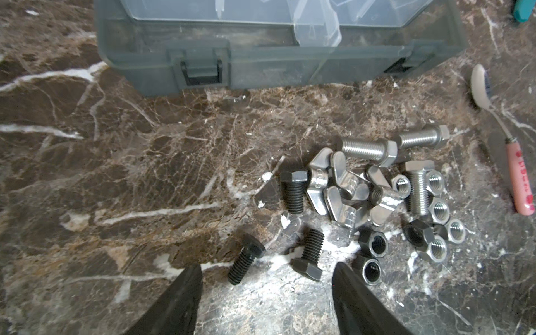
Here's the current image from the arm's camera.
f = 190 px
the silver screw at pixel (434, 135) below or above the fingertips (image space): above
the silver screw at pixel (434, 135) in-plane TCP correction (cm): right 17.3, then up 2.9
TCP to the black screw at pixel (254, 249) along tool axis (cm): 3.7
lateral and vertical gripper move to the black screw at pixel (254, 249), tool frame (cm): left 0.7, then down 2.5
